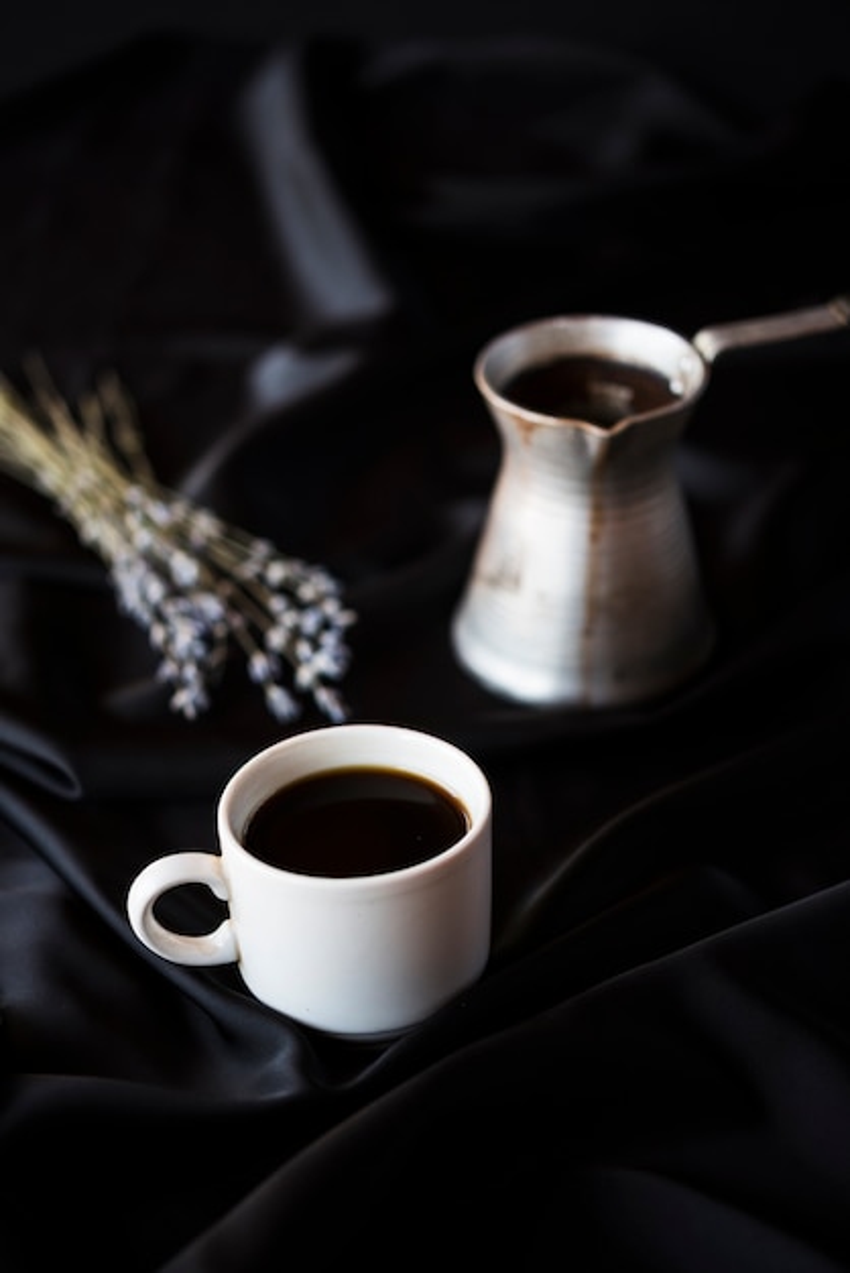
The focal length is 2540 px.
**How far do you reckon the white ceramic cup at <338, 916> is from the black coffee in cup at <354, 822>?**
3.7 cm

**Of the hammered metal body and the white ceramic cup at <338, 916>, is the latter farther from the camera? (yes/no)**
no

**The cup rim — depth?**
61.7 cm

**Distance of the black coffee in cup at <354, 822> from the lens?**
60.5 cm

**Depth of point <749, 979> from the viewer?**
60.4 cm

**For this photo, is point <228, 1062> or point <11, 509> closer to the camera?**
point <228, 1062>

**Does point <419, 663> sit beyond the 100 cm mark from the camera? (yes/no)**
no

